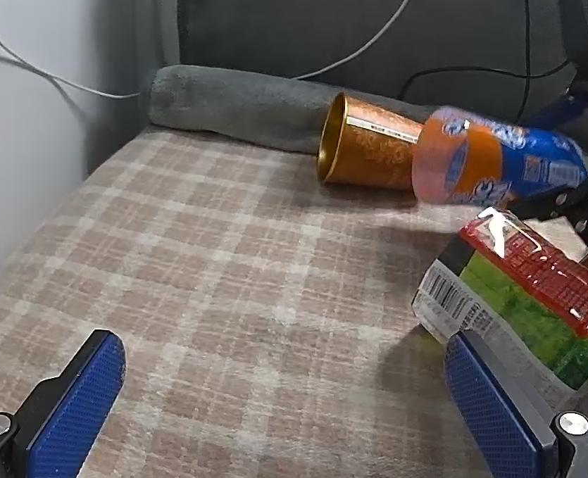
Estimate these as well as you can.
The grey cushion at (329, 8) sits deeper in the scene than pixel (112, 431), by 0.175 m.
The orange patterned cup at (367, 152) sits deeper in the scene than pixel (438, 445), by 0.115 m.
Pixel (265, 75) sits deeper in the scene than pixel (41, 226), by 0.100 m.
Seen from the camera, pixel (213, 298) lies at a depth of 0.238 m.
